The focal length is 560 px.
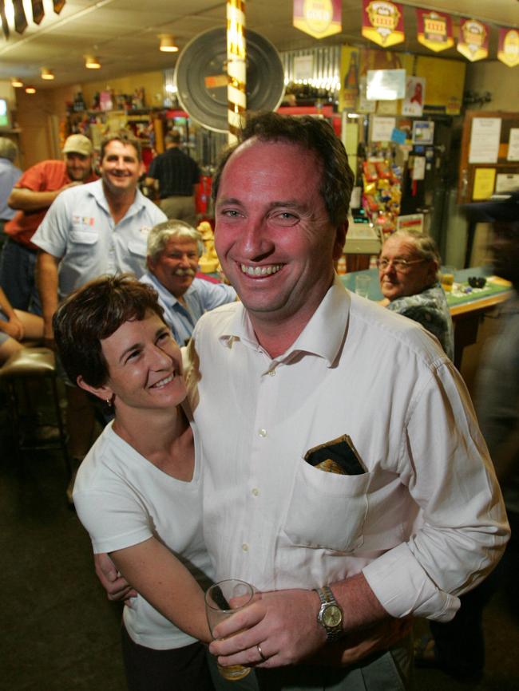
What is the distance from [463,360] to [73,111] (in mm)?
11462

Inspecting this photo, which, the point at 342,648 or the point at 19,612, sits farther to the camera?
the point at 19,612

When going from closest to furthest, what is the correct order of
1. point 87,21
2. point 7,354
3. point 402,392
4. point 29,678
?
point 402,392 → point 29,678 → point 7,354 → point 87,21

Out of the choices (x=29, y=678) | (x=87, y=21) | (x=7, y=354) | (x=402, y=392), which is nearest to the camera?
(x=402, y=392)

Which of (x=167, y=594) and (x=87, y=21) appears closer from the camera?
(x=167, y=594)

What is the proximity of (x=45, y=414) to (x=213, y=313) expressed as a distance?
3.52m

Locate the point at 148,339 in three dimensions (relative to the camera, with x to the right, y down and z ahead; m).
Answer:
(-0.28, -0.02, 1.41)

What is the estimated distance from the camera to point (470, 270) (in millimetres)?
5480

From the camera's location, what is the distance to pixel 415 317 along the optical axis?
9.49 feet

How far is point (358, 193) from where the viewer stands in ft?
23.4

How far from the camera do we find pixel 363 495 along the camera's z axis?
1113 millimetres

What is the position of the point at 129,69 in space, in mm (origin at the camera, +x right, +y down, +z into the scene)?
(-2443, -5195, 10555)

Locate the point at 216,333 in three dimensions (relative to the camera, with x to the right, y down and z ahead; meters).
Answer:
(-0.11, -0.03, 1.39)

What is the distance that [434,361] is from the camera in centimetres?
109

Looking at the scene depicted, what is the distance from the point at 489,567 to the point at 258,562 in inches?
18.7

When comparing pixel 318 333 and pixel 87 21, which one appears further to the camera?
pixel 87 21

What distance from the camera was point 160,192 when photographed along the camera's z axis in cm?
777

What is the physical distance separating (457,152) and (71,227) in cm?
739

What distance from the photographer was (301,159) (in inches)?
45.4

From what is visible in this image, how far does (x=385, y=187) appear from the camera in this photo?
7.68 meters

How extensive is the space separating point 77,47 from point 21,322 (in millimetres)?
6135

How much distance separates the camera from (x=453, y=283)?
15.6 feet

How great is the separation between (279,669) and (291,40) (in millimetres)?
7761
